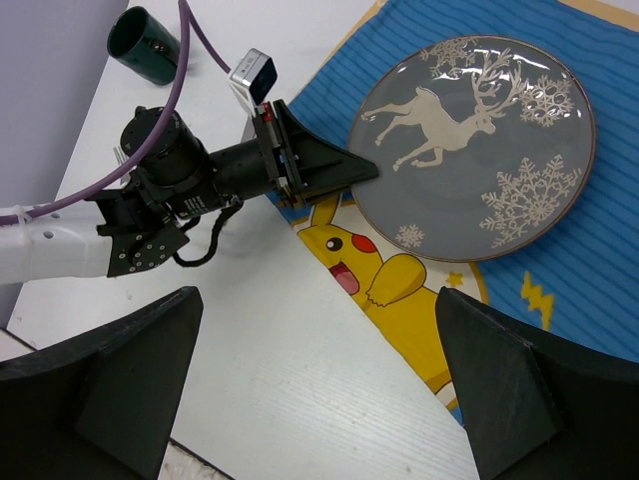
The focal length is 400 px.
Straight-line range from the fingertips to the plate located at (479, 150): 11.2 in.
